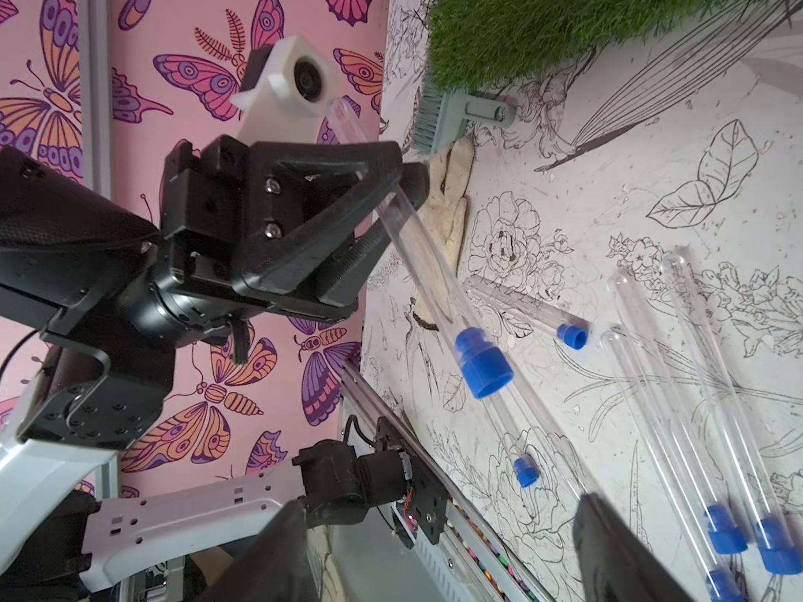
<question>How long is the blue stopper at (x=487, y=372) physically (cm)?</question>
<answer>2.1 cm</answer>
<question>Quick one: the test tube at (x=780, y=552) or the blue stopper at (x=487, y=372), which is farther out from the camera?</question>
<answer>The test tube</answer>
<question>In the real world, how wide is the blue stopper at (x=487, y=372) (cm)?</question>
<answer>1.4 cm</answer>
